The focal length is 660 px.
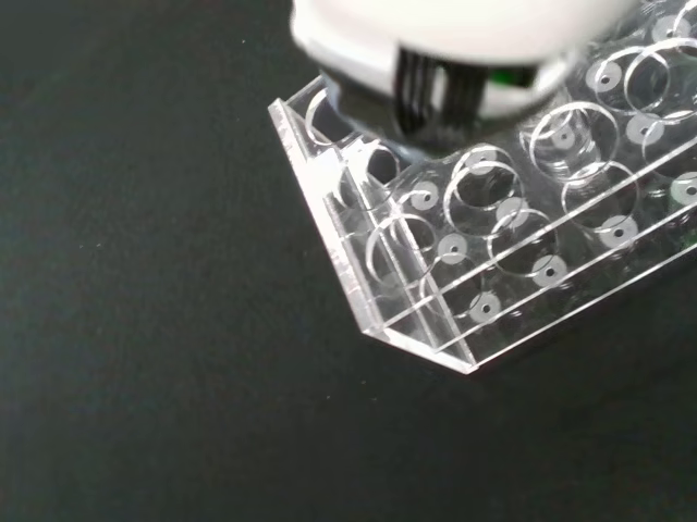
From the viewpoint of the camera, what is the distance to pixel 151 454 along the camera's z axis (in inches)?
11.10

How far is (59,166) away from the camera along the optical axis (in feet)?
1.198

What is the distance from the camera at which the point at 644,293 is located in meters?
0.205

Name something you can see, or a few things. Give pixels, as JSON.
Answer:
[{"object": "rack", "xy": [436, 283]}]

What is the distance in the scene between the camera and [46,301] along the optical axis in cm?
34.1

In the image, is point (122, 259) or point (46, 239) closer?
point (122, 259)

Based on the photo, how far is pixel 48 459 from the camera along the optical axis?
1.020 feet

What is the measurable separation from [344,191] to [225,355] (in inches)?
4.52

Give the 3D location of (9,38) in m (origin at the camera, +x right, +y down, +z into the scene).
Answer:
(-0.217, -0.142, 0.426)

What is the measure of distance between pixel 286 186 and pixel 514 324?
0.383 feet

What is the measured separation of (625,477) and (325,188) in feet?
0.395

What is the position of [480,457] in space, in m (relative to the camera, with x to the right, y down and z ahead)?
(0.042, 0.063, 0.216)

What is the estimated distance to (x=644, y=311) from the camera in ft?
0.668

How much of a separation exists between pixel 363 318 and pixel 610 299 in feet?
0.299

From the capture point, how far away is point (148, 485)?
0.279 m

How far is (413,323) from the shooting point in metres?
0.188

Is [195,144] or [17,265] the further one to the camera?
[17,265]

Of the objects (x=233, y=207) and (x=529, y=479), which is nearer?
(x=529, y=479)
